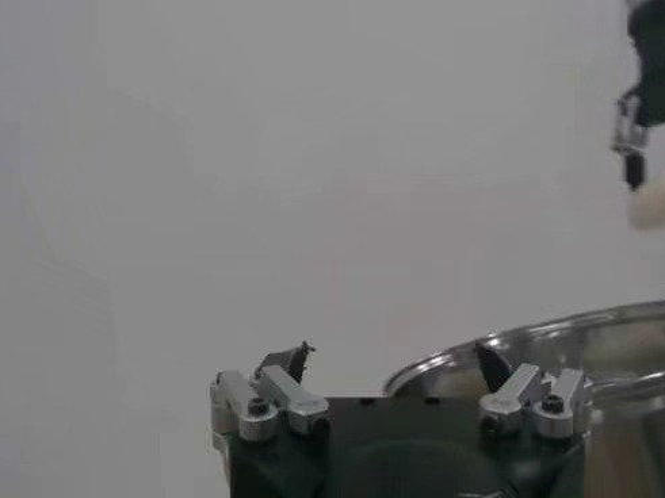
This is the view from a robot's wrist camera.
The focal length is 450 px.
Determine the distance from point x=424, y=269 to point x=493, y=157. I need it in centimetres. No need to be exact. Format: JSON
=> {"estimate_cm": 21}
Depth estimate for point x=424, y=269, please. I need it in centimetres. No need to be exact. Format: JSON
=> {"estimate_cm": 64}
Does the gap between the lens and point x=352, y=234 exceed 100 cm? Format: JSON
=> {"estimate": false}
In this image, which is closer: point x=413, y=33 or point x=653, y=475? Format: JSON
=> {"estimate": "point x=653, y=475"}
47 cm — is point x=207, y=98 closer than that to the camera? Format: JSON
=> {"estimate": false}
